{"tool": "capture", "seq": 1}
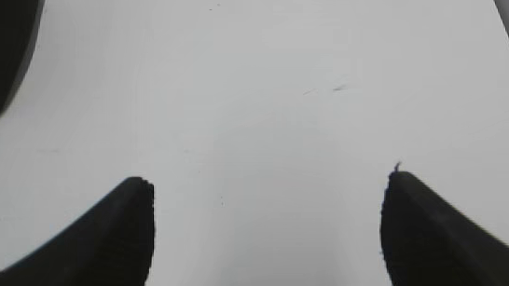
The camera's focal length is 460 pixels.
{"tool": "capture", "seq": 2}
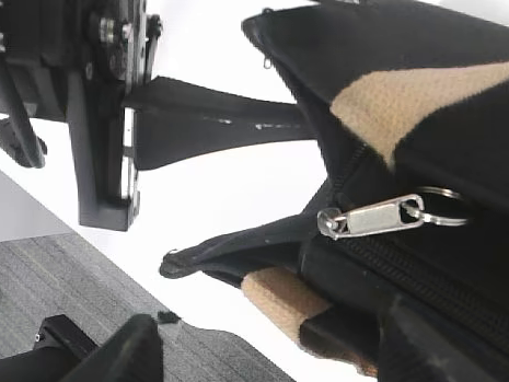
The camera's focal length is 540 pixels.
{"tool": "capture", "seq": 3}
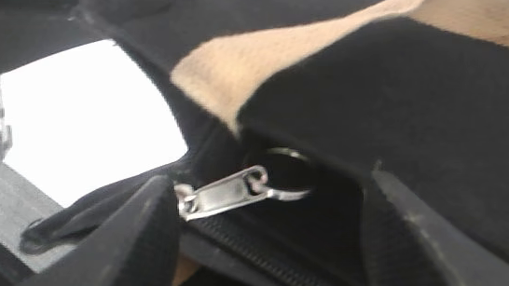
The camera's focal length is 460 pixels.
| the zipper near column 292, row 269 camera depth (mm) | 133 |
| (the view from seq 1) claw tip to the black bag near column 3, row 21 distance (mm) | 354 |
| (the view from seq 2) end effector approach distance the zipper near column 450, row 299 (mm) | 34 |
